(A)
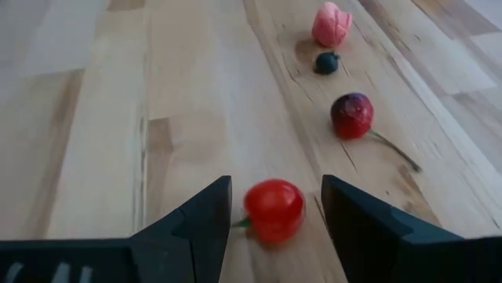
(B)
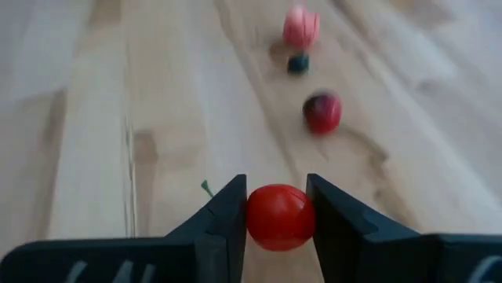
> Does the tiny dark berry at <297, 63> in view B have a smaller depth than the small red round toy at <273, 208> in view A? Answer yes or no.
No
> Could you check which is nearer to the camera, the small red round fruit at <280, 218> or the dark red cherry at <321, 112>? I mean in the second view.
The small red round fruit
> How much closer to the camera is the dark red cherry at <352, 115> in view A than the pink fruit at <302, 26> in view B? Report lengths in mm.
47 millimetres
